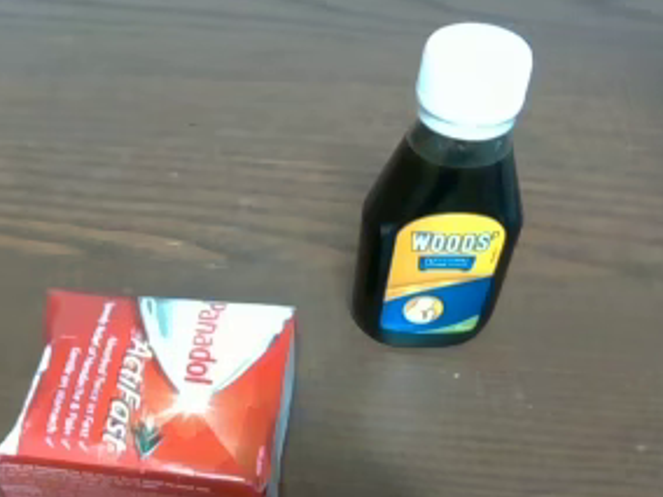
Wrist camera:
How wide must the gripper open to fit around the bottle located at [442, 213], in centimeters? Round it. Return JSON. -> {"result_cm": 4}
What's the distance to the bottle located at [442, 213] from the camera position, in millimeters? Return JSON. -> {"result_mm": 234}
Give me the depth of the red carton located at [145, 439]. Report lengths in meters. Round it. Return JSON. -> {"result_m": 0.22}
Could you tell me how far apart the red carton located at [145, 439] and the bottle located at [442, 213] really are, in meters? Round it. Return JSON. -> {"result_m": 0.11}
